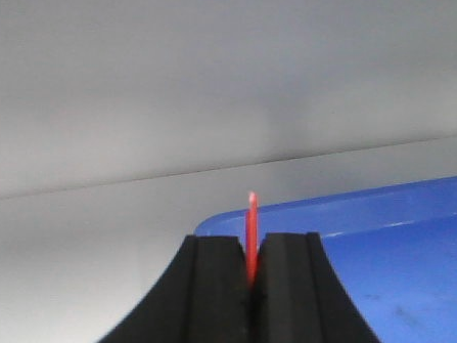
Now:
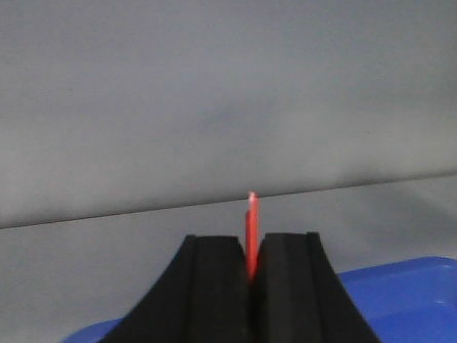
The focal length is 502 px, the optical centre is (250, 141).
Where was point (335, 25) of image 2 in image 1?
out of view
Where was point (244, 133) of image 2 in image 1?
[319, 97]
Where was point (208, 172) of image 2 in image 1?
[291, 133]
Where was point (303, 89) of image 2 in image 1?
[366, 56]
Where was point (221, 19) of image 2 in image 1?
[291, 2]
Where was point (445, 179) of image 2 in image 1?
out of view
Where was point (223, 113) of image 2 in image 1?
[299, 80]
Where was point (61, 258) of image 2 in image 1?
[183, 195]
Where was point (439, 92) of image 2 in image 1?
out of view
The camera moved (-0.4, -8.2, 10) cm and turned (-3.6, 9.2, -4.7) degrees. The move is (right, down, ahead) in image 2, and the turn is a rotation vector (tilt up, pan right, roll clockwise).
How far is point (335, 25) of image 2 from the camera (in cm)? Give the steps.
Same point in image 1: out of view, so can't triangulate
Depth ≈ 52.0 cm
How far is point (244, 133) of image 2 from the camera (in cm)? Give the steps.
Same point in image 1: (319, 97)
Lens distortion: small
With the camera's turn undone = (319, 97) rotated by (3.6, -9.2, 4.7) degrees = (243, 68)
Shift in y = 68 − 133 = -65 px
Pixels from centre = 68 − 141 = -73 px
Depth = (focal length × move down − pixels from centre × move ahead) ÷ shift = (502 × (-8.2) − (-73) × 10) ÷ (-65) = (-4116.4 − (-730)) ÷ (-65) = -3386.4 ÷ (-65) = 52.1 cm
